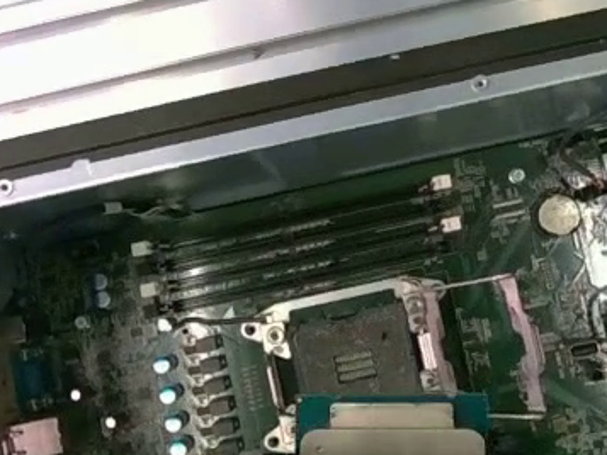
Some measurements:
What's the depth to the point at <391, 201>?
[A] 56.2 centimetres
[B] 33.3 centimetres
Answer:
[B] 33.3 centimetres
In this picture, how far from the camera is the point at <89, 340>?
[A] 34.4 centimetres
[B] 244.8 centimetres
[C] 127.3 centimetres
[D] 66.2 centimetres
Answer:
[A] 34.4 centimetres
How far is the point at <203, 102> from where the picture was taken?
[A] 27.2 centimetres
[B] 19.3 centimetres
Answer:
[B] 19.3 centimetres
distance camera the point at <553, 342>
[A] 70.0 centimetres
[B] 32.3 centimetres
Answer:
[B] 32.3 centimetres
Find the distance between the point at <70, 447> and the camera.
[A] 50.1 centimetres
[B] 32.7 centimetres
[C] 76.7 centimetres
[D] 21.4 centimetres
Answer:
[B] 32.7 centimetres
Depth of the point at <63, 384> from the viewer?
[A] 34.2 centimetres
[B] 20.1 centimetres
[C] 11.8 centimetres
Answer:
[A] 34.2 centimetres
